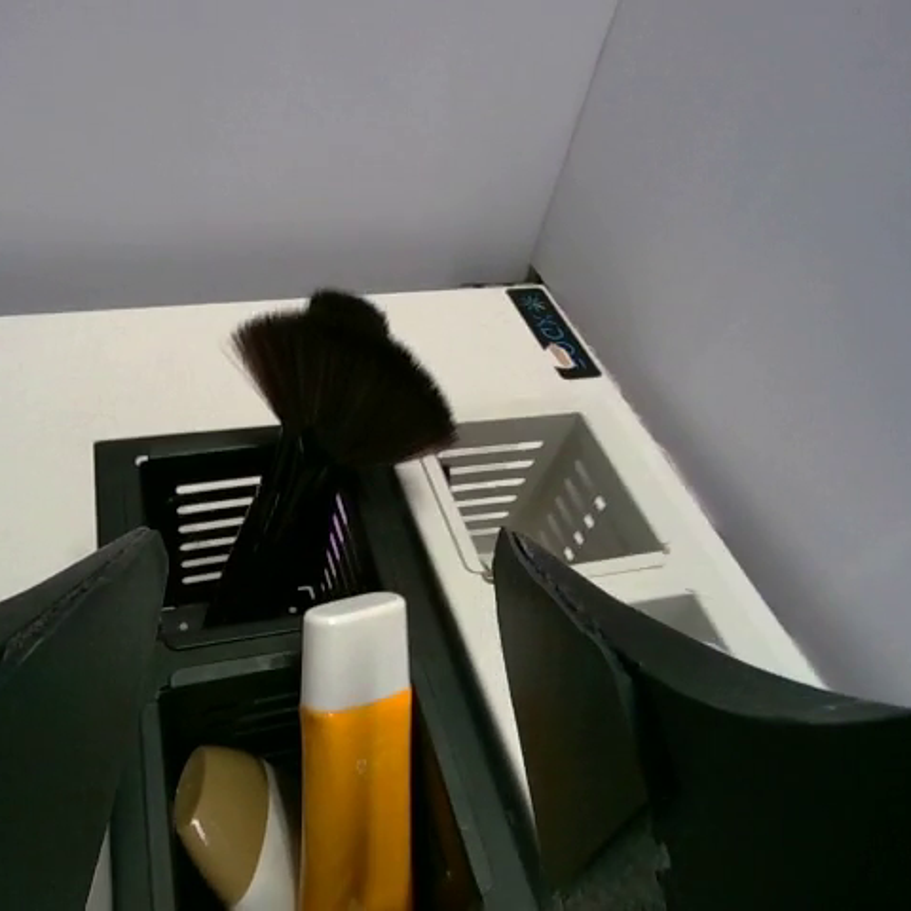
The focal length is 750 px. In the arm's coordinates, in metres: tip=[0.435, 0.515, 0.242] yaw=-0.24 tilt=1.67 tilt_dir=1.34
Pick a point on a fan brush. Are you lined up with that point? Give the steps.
Fan brush: pixel (355, 403)
Going straight down, the gripper lands at: (279, 794)
Offset right in the picture ≈ 0.011 m
Offset up in the picture ≈ 0.096 m
Picture right, in the arm's axes = (cos(yaw), sin(yaw)) = (cos(-0.24), sin(-0.24)) = (0.971, -0.238)
Picture up, in the arm's axes = (-sin(yaw), cos(yaw)) = (0.238, 0.971)
Move = offset right * picture right + offset up * picture up = 0.011 * (0.971, -0.238) + 0.096 * (0.238, 0.971) = (0.034, 0.091) m
Goal = tip + move = (0.435, 0.515) + (0.034, 0.091) = (0.469, 0.606) m
Length of the move = sqrt(0.034^2 + 0.091^2) = 0.097 m
Lined up (within 0.02 m)? 0.097 >= 0.02, so no
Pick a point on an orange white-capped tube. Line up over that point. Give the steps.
Orange white-capped tube: pixel (355, 703)
Going straight down, the gripper lands at: (279, 794)
Offset right in the picture ≈ 0.017 m
Offset up in the picture ≈ 0.007 m
Picture right, in the arm's axes = (cos(yaw), sin(yaw)) = (cos(-0.24), sin(-0.24)) = (0.971, -0.238)
Picture up, in the arm's axes = (-sin(yaw), cos(yaw)) = (0.238, 0.971)
Move = offset right * picture right + offset up * picture up = 0.017 * (0.971, -0.238) + 0.007 * (0.238, 0.971) = (0.018, 0.003) m
Goal = tip + move = (0.435, 0.515) + (0.018, 0.003) = (0.453, 0.518) m
Length of the move = sqrt(0.018^2 + 0.003^2) = 0.018 m
Lined up before the move (within 0.02 m)? 0.018 < 0.02, so yes
